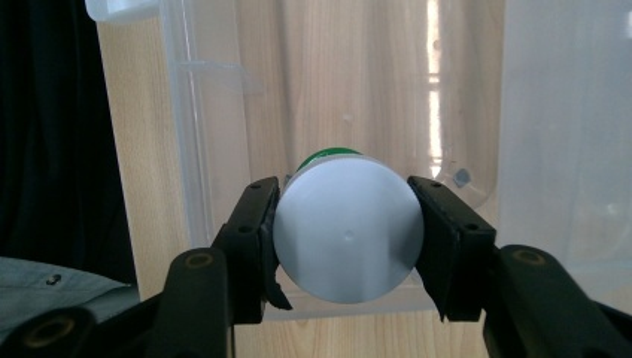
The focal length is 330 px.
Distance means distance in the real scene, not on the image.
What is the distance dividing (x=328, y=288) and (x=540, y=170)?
0.214 m

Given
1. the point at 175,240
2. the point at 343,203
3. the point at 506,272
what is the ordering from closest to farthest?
the point at 506,272 < the point at 343,203 < the point at 175,240

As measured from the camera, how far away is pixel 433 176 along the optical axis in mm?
226

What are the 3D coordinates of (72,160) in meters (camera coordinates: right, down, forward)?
(-0.173, -0.013, 0.229)

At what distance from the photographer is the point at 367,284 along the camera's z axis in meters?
0.087

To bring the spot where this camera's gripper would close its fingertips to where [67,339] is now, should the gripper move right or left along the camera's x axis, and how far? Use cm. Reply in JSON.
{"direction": "left", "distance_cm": 4.8}

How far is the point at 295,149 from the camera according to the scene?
0.719 feet

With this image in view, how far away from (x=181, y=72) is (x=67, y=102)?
0.273 ft

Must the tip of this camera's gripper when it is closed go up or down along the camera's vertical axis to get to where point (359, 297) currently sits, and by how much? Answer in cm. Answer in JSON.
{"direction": "down", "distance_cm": 2.5}

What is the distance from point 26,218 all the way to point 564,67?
384 millimetres

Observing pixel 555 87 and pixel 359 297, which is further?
pixel 555 87

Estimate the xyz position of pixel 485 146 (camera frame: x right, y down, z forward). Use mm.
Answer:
(118, -22, 224)

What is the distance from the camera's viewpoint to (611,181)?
232mm

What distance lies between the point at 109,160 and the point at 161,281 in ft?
0.336

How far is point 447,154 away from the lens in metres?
0.223

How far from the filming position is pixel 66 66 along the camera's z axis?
0.214 meters

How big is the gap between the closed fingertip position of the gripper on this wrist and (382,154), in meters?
0.118

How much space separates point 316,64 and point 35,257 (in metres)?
0.268

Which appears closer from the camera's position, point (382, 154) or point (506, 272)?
point (506, 272)

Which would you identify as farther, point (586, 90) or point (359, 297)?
point (586, 90)

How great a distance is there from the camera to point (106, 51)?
0.204m

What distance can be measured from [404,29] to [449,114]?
0.063m

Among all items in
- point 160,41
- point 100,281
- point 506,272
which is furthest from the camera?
point 100,281

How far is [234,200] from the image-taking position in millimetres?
225

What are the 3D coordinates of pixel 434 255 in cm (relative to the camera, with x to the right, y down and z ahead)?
(3.0, 1.9, 8.1)

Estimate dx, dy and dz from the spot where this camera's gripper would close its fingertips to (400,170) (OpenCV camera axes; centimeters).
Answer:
(5.0, -1.2, 11.2)

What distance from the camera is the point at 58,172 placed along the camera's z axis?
0.223 metres
